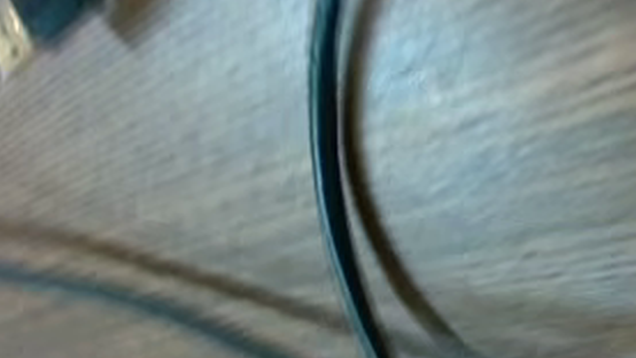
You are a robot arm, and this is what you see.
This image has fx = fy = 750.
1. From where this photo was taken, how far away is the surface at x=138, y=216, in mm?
211
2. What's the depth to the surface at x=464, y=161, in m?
0.140
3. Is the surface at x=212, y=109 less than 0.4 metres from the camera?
yes
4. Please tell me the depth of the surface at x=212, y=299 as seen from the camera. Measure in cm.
20.2
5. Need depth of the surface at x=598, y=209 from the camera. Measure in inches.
4.9
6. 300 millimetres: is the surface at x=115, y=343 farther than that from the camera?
no
